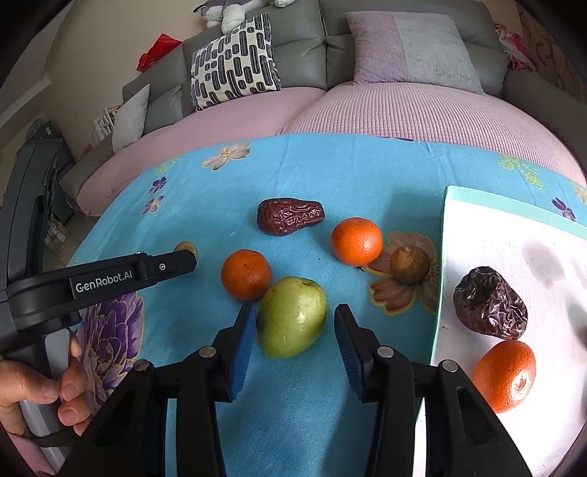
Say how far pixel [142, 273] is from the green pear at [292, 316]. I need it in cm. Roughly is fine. 8 centimetres
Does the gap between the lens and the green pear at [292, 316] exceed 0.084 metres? Yes
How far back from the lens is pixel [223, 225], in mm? 218 millimetres
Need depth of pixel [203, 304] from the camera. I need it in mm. 163 millimetres
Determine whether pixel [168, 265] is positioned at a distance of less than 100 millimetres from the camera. No
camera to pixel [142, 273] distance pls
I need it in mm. 102 millimetres
